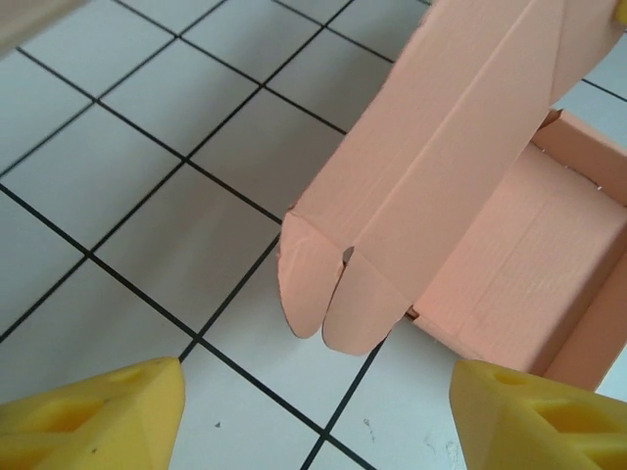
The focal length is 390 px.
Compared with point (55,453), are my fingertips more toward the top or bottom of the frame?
Top.
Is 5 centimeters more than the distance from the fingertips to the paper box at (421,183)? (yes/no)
No.
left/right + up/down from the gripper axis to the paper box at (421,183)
Right: 3.9 centimeters / up: 2.6 centimeters.
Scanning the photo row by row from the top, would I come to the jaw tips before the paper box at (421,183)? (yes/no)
No.
